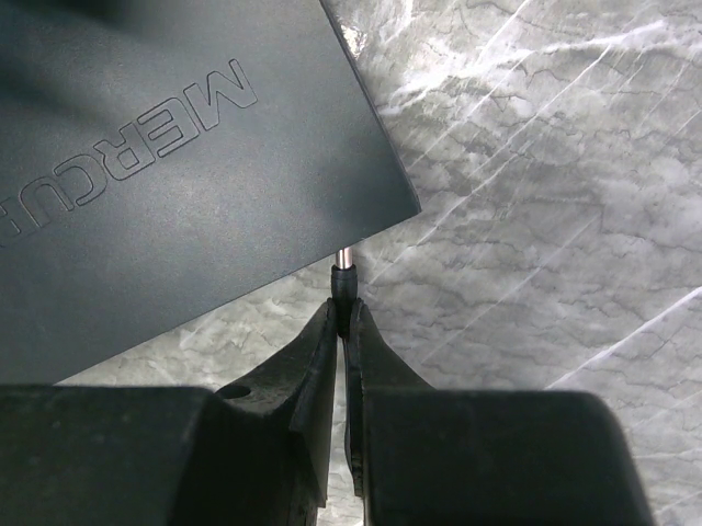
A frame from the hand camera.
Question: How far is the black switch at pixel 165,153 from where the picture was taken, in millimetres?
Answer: 127 millimetres

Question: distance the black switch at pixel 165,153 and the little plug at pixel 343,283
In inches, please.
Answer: 2.6 inches

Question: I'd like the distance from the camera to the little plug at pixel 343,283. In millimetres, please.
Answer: 142 millimetres

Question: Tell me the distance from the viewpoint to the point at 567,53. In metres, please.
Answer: 0.120 metres

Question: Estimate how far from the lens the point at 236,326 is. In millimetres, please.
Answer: 157 millimetres

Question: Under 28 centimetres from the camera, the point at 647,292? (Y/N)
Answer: Y

